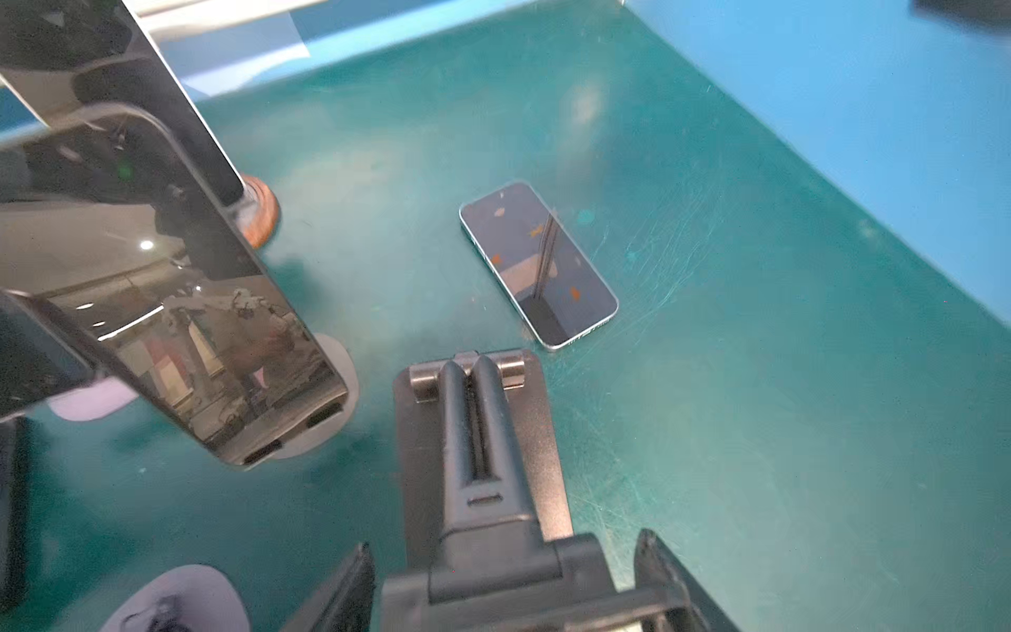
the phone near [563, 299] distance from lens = 28.1cm
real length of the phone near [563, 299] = 15.1cm
